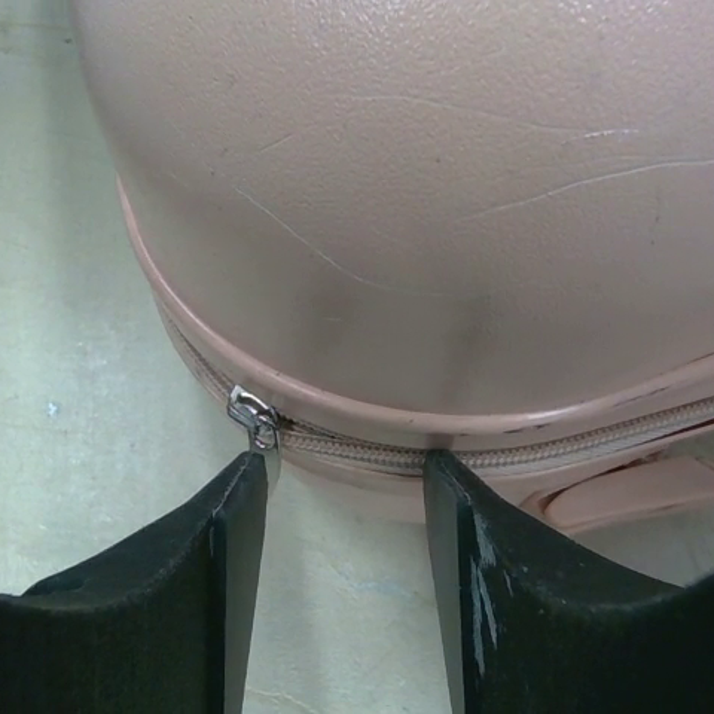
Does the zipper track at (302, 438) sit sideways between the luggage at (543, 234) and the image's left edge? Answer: yes
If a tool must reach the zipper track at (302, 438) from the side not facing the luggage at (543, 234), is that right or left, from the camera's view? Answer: left
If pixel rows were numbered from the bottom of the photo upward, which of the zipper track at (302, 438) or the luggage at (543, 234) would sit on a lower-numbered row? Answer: the zipper track
